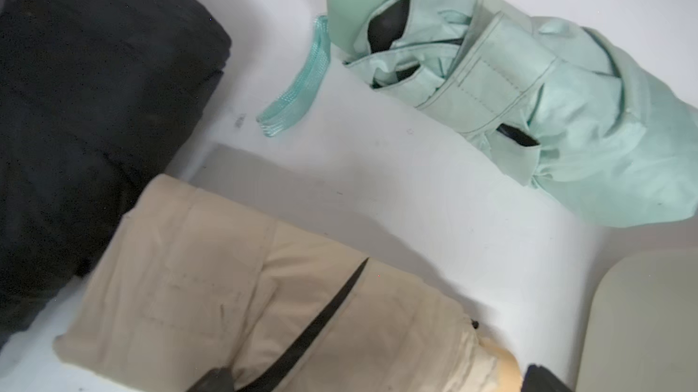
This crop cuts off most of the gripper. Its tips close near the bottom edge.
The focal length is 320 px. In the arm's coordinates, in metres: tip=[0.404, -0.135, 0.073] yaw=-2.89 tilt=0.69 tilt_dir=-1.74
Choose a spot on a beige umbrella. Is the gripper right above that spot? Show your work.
Beige umbrella: pixel (298, 331)
Where the gripper would land: (361, 359)
Error right in the picture ≈ -0.022 m
Error up in the picture ≈ 0.010 m
Picture right, in the arm's axes = (cos(yaw), sin(yaw)) = (cos(-2.89), sin(-2.89)) = (-0.969, -0.249)
Picture up, in the arm's axes = (-sin(yaw), cos(yaw)) = (0.249, -0.969)
Move = error right · picture right + error up · picture up = -0.022 · (-0.969, -0.249) + 0.010 · (0.249, -0.969) = (0.024, -0.004) m
Target = tip + move = (0.404, -0.135) + (0.024, -0.004) = (0.428, -0.139) m
Length of the move = √(0.024² + (-0.004)²) = 0.024 m
Lined up (within 0.02 m)? 0.024 ≥ 0.02, so no
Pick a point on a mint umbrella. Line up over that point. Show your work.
Mint umbrella: pixel (543, 105)
Where the gripper would land: (361, 359)
Error right in the picture ≈ 0.071 m
Error up in the picture ≈ 0.091 m
Picture right, in the arm's axes = (cos(yaw), sin(yaw)) = (cos(-2.89), sin(-2.89)) = (-0.969, -0.249)
Picture up, in the arm's axes = (-sin(yaw), cos(yaw)) = (0.249, -0.969)
Move = error right · picture right + error up · picture up = 0.071 · (-0.969, -0.249) + 0.091 · (0.249, -0.969) = (-0.046, -0.106) m
Target = tip + move = (0.404, -0.135) + (-0.046, -0.106) = (0.358, -0.241) m
Length of the move = √((-0.046)² + (-0.106)²) = 0.116 m
Lined up before the move (within 0.02 m)? 0.116 ≥ 0.02, so no
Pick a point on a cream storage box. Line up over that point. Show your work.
Cream storage box: pixel (666, 341)
Where the gripper would land: (361, 359)
Error right in the picture ≈ 0.140 m
Error up in the picture ≈ -0.003 m
Picture right, in the arm's axes = (cos(yaw), sin(yaw)) = (cos(-2.89), sin(-2.89)) = (-0.969, -0.249)
Picture up, in the arm's axes = (-sin(yaw), cos(yaw)) = (0.249, -0.969)
Move = error right · picture right + error up · picture up = 0.140 · (-0.969, -0.249) + (-0.003) · (0.249, -0.969) = (-0.136, -0.032) m
Target = tip + move = (0.404, -0.135) + (-0.136, -0.032) = (0.268, -0.167) m
Length of the move = √((-0.136)² + (-0.032)²) = 0.140 m
Lined up before the move (within 0.02 m)? 0.140 ≥ 0.02, so no
